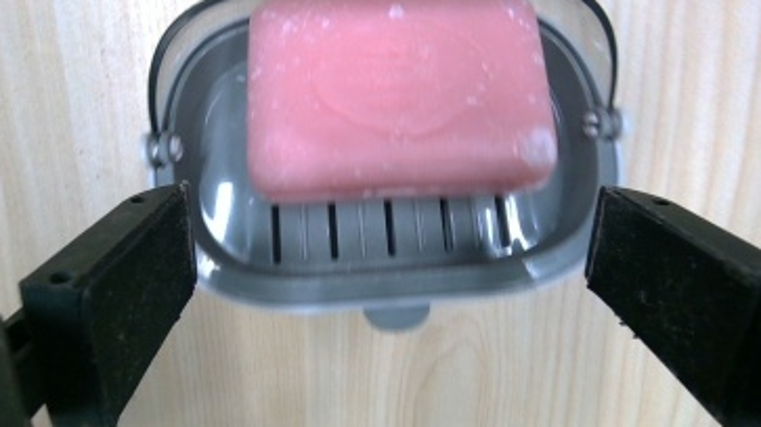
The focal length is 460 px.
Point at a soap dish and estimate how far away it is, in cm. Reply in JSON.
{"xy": [380, 256], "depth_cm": 12.8}
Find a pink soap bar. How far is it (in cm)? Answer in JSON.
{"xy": [399, 103], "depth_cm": 11.2}
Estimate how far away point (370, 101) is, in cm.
11.2
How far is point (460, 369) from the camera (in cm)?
19.8
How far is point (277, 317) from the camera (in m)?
0.19
